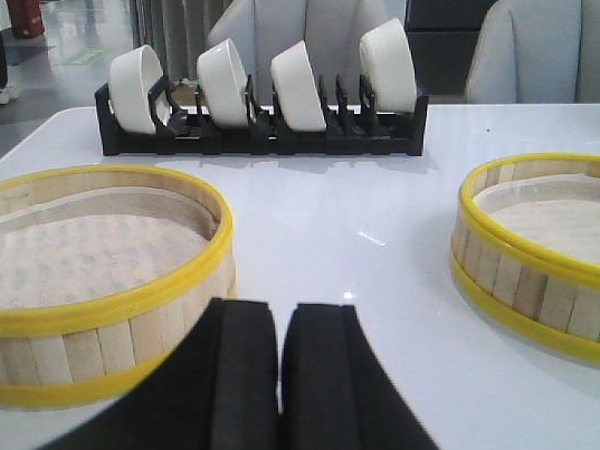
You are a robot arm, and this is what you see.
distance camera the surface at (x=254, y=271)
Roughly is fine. 46cm
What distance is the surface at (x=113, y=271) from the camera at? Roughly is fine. 41cm
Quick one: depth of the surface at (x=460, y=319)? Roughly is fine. 40cm
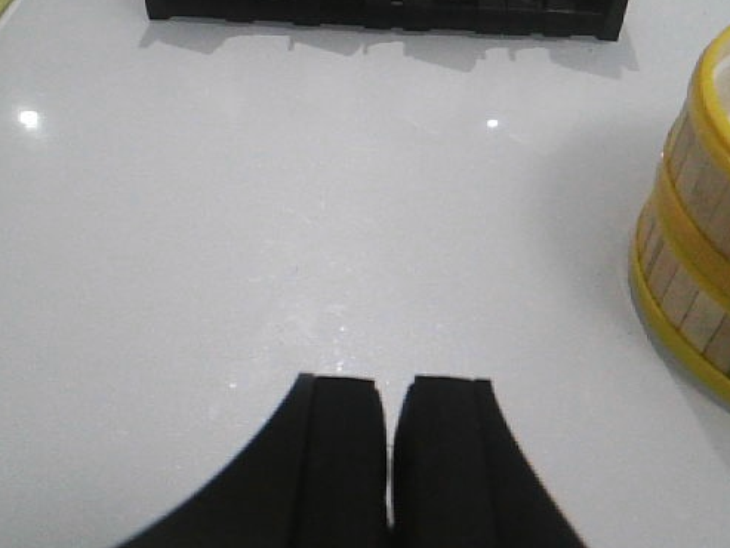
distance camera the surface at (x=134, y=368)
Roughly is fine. 39cm
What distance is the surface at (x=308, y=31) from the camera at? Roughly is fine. 62cm
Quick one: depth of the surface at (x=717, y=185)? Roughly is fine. 33cm
